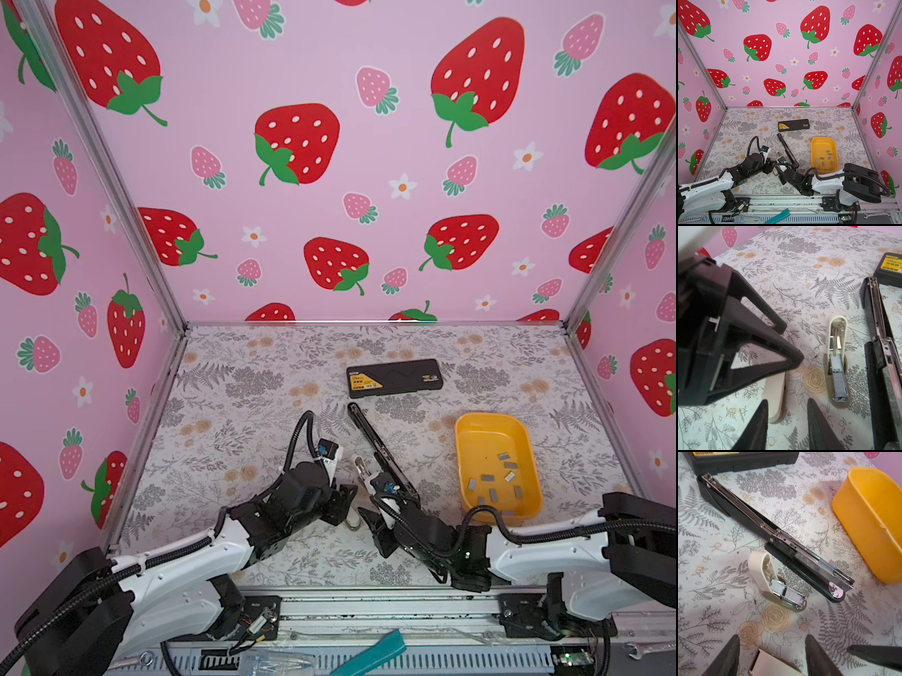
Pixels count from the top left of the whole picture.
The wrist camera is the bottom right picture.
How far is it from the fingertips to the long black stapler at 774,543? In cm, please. 13.5 centimeters
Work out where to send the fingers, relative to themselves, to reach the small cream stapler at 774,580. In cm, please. 0.3 centimeters right, then 0.0 centimeters up, then 8.2 centimeters forward
